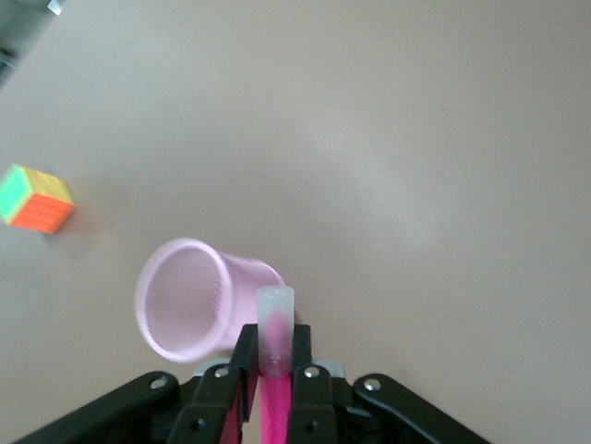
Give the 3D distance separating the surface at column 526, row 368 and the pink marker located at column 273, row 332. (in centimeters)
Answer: 20.9 cm
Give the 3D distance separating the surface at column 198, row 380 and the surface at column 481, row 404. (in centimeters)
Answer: 22.8 cm
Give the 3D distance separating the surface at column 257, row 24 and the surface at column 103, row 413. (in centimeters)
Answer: 44.5 cm
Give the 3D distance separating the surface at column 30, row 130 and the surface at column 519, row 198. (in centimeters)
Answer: 72.5 cm
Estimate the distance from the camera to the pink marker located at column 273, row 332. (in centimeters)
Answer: 14.5 cm
